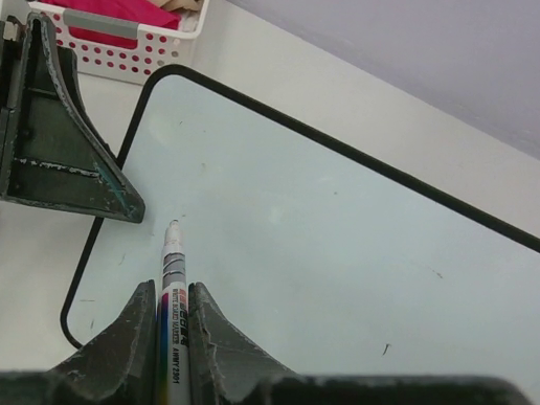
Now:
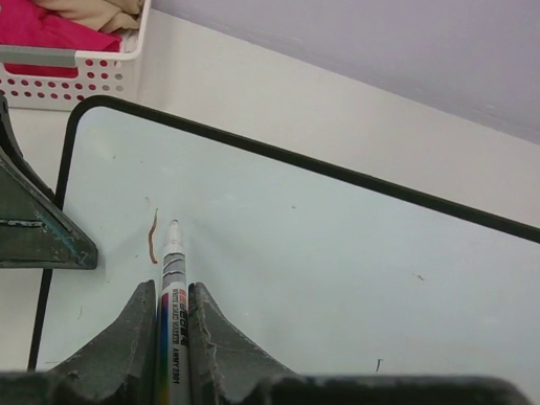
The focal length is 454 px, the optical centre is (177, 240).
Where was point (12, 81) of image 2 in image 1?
[73, 44]
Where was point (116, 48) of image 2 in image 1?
[175, 26]
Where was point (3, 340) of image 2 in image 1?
[43, 282]
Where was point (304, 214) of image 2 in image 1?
[345, 196]
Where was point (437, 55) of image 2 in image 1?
[484, 75]
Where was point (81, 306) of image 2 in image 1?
[124, 256]
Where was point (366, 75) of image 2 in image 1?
[410, 86]
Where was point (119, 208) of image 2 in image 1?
[175, 171]
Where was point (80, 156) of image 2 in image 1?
[146, 119]
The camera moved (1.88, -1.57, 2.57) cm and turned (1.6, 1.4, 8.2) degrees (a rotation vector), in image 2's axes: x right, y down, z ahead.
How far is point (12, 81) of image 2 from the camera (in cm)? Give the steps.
Same point in image 1: (73, 44)
Lens distortion: small
With the camera's turn undone = (73, 44) rotated by (-1.6, -1.4, -8.2) degrees = (37, 75)
Disparity in x = 37 - 12 = 25 px
Pixels from centre = 37 - 177 = -140 px
Depth = (focal length · move right - pixels from centre · move ahead) / disparity = (454 · 1.88 - (-140) · 2.57) / 25 = (853.52 - (-359.8)) / 25 = 1213.32 / 25 = 48.5 cm
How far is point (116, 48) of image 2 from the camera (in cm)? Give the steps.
Same point in image 1: (175, 26)
Lens distortion: small
With the camera's turn undone = (175, 26) rotated by (-1.6, -1.4, -8.2) degrees = (135, 44)
Disparity in x = 135 - 116 = 19 px
Pixels from centre = 135 - 177 = -42 px
Depth = (focal length · move right - pixels from centre · move ahead) / disparity = (454 · 1.88 - (-42) · 2.57) / 19 = (853.52 - (-107.94)) / 19 = 961.46 / 19 = 50.6 cm
